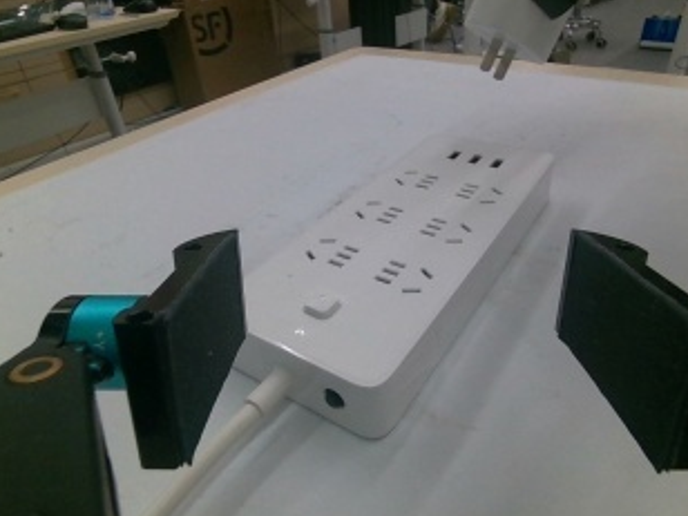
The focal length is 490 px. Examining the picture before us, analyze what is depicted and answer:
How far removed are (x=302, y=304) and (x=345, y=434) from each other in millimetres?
54

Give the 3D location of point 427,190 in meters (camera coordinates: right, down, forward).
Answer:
(0.047, -0.038, 0.272)

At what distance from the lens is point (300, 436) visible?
18.6cm

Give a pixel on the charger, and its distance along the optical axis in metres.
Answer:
[510,16], 0.222 metres

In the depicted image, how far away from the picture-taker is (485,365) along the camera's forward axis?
8.08 inches

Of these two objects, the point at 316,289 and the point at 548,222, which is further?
the point at 548,222

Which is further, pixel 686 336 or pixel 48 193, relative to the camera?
pixel 48 193

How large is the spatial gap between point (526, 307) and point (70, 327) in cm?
20.2

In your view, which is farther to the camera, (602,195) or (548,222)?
(602,195)

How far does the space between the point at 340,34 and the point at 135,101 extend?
1.104 metres

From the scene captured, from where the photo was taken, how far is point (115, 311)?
0.081 metres

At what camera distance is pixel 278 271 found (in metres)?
0.222

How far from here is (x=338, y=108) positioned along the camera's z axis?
1.618ft

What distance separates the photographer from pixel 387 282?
209mm

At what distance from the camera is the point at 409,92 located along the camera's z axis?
516 millimetres

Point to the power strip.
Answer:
[412, 266]

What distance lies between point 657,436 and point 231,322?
80mm

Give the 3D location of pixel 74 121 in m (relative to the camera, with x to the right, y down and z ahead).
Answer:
(-0.969, -0.491, 1.769)

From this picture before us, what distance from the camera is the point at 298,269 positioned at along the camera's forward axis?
8.75 inches
